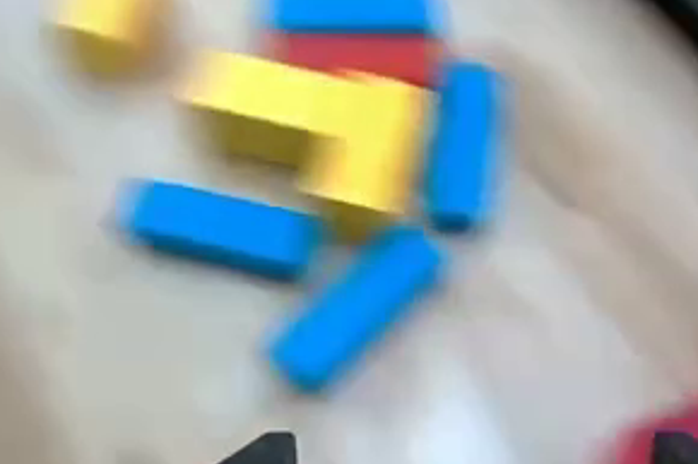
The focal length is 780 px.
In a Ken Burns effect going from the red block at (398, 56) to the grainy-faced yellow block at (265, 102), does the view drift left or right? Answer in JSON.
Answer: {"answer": "left"}
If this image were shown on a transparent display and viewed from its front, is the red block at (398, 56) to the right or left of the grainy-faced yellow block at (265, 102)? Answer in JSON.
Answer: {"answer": "right"}
